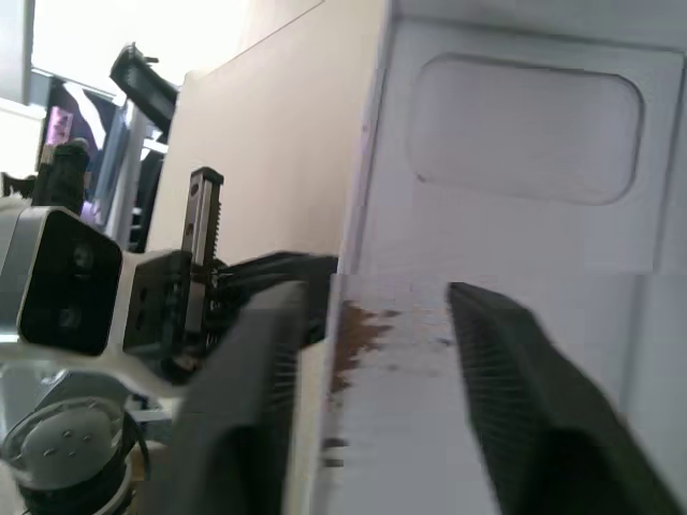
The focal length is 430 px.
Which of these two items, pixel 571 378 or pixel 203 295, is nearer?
pixel 571 378

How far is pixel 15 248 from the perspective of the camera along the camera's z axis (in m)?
0.126

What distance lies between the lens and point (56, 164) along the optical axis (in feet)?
0.508

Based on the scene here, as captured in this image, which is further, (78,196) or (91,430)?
(91,430)

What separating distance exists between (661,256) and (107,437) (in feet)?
0.918

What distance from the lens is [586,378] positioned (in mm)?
65

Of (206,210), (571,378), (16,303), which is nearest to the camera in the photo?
(571,378)

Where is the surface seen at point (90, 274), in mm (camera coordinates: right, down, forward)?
(-85, 6, 144)

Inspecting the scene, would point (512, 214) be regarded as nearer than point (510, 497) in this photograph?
No

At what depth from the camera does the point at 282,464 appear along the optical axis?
0.213 feet

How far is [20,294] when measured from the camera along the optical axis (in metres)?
0.121

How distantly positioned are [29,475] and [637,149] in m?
0.315

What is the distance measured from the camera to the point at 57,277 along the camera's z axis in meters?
0.131

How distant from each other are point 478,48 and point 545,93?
26 millimetres

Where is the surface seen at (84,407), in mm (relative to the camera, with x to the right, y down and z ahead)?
(-139, 82, 229)

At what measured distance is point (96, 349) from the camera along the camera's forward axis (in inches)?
5.79

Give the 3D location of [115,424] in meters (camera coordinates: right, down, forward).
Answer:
(-0.130, 0.098, 0.245)

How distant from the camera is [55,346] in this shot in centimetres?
13.1

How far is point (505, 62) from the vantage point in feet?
0.438

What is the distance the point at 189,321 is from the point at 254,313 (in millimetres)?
92

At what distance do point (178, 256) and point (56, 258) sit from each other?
0.126 feet

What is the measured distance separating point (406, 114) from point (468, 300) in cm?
7.0

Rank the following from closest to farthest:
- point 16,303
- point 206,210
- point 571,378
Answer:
point 571,378
point 16,303
point 206,210
